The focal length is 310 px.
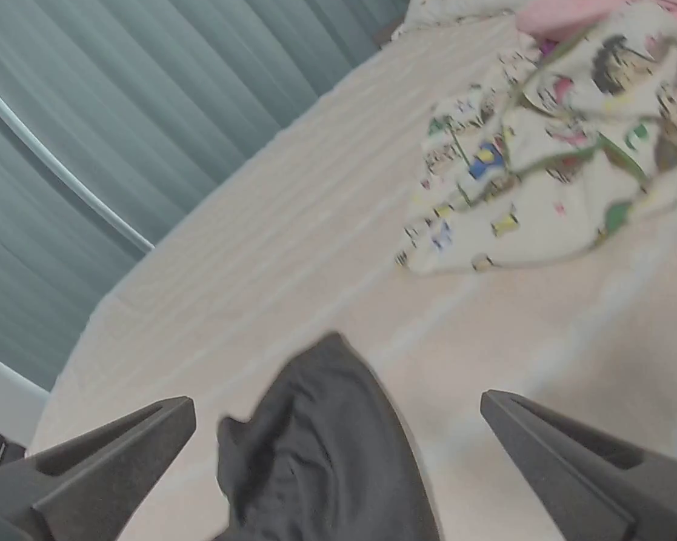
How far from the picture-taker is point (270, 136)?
1291 mm

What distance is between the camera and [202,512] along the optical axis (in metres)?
0.21

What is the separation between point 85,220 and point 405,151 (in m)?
1.53

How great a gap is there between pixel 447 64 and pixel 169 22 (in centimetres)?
113.2

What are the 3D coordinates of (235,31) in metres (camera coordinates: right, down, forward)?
(-0.413, -0.955, 1.014)

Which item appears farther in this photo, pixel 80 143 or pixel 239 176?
pixel 80 143

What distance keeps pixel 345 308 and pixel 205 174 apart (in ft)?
4.19

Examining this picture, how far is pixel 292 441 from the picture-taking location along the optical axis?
20.5cm

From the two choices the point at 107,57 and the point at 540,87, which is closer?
the point at 540,87

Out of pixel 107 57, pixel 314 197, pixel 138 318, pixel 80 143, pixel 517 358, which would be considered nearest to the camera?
pixel 517 358

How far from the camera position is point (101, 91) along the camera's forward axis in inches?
38.08

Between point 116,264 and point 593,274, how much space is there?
1767 millimetres

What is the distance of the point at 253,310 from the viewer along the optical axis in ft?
1.19

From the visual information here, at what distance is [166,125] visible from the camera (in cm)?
113.6

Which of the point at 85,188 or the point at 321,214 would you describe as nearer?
the point at 321,214

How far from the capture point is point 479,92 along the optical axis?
1.106 feet

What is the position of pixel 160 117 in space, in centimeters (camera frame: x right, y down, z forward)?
(-74.7, -63.3, 110.9)

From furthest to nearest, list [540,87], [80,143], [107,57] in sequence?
[80,143] > [107,57] > [540,87]

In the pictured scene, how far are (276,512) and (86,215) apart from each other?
1.59 metres

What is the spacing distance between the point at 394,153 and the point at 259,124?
1065mm

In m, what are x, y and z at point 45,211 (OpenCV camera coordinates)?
(-1.403, -0.253, 1.130)

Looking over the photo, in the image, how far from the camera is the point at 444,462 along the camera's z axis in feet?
0.49

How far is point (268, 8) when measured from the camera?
3.272 ft
